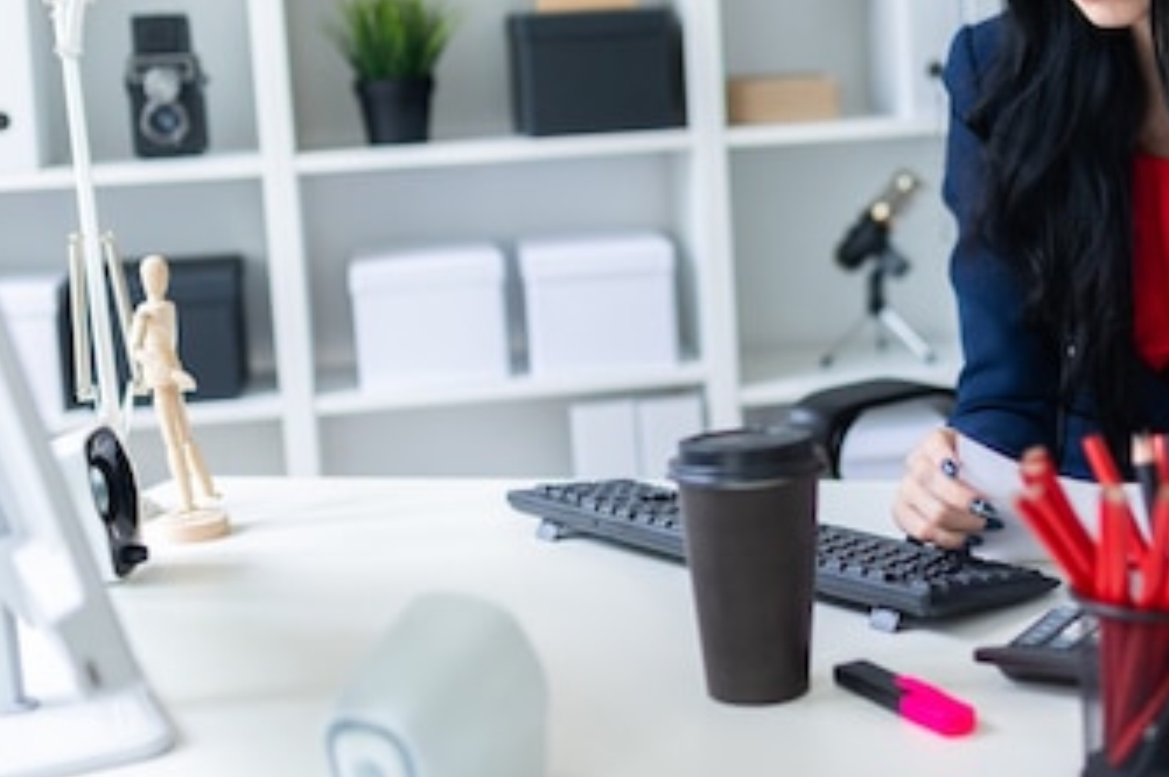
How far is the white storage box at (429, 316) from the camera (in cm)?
269.3
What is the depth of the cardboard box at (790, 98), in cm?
281.4
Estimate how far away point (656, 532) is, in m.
1.22
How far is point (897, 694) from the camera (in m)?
1.00
